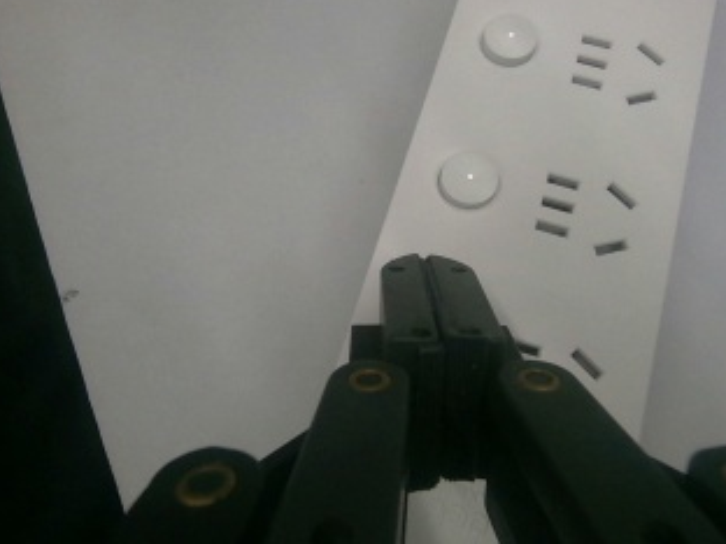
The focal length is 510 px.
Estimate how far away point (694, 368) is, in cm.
14.2
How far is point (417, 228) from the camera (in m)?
0.111
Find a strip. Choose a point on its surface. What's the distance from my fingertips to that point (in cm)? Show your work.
Where the fingertips would meet: pixel (408, 303), depth ~ 11.2 cm
Strip: pixel (575, 161), depth ~ 12.4 cm
Forward = object depth - fingertip depth = 12.4 - 11.2 = 1.2 cm
Right of the fingertips ~ 4.2 cm
Down from the fingertips ~ -3.4 cm
Distance = sqrt(forward**2 + right**2 + down**2) = sqrt(1.2**2 + 4.2**2 + (-3.4)**2) = 5.5 cm
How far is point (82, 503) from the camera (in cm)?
14.2
